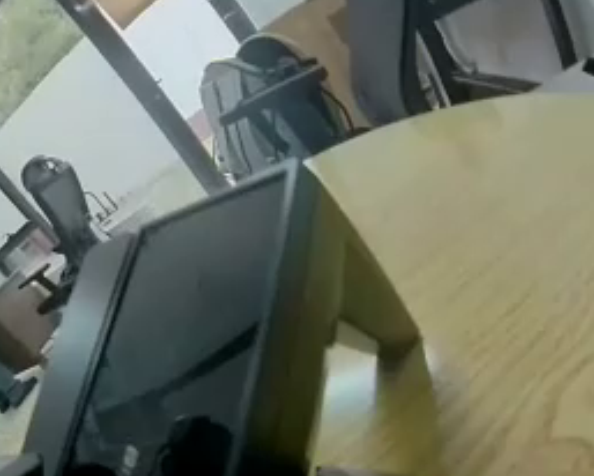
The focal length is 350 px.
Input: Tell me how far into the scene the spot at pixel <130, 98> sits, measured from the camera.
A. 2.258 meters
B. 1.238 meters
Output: A
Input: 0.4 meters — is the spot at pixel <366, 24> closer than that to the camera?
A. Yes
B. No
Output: B
